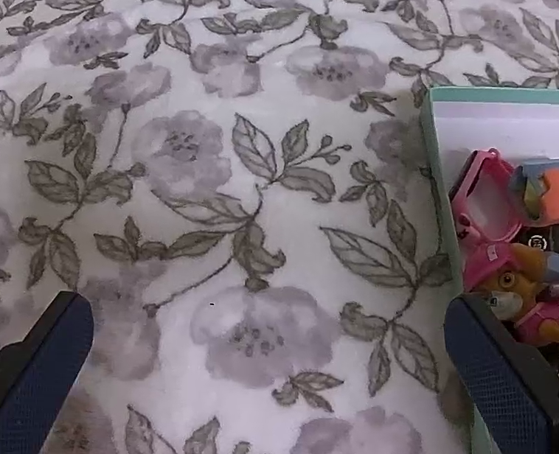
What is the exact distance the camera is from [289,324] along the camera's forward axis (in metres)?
0.246

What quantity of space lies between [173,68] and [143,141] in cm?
6.9

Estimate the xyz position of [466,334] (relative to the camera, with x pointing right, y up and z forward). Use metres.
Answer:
(0.046, -0.027, 0.103)

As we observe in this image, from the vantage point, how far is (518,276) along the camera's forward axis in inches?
7.71

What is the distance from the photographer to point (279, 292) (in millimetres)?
254

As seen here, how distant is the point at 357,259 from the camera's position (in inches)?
10.30

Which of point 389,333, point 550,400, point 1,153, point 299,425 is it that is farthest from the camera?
point 1,153

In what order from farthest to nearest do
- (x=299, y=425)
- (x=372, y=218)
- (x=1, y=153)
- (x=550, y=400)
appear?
1. (x=1, y=153)
2. (x=372, y=218)
3. (x=299, y=425)
4. (x=550, y=400)

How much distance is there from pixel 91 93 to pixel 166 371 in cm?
21.6

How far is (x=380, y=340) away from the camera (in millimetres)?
241

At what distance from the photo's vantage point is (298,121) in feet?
0.993

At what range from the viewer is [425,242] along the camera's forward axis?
0.869ft

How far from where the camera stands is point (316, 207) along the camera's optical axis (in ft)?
0.904

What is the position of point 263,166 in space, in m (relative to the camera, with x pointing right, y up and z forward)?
(-0.010, 0.039, 0.288)

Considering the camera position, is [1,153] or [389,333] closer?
[389,333]

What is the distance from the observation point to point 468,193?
25.9 centimetres

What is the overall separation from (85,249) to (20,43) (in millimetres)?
233

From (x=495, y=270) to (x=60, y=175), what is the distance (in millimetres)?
275

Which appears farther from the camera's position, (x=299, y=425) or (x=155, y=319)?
(x=155, y=319)

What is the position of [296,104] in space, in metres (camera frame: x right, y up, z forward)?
(0.012, 0.085, 0.309)

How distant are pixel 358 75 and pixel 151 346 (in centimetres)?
23.4

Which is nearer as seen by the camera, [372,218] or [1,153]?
[372,218]

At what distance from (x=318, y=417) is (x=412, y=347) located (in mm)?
64
